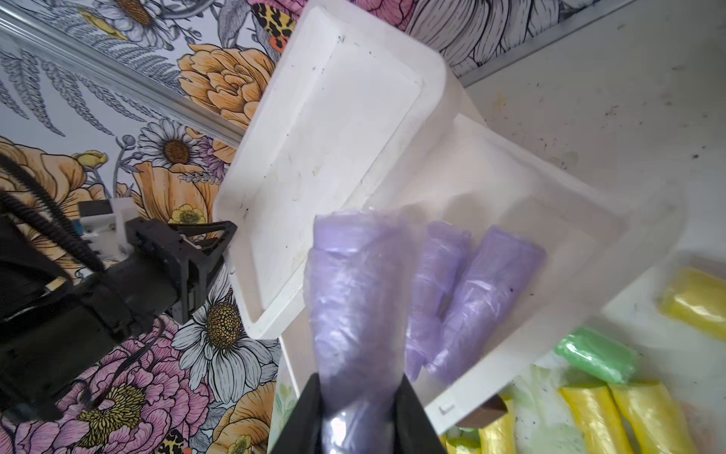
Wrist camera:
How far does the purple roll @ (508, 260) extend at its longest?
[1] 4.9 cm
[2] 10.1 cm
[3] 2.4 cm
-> 2
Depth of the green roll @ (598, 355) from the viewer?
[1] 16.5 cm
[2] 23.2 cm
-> 2
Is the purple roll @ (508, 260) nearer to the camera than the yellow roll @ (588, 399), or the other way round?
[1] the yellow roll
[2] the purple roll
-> 2
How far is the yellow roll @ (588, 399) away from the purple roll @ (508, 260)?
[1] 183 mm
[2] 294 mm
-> 1
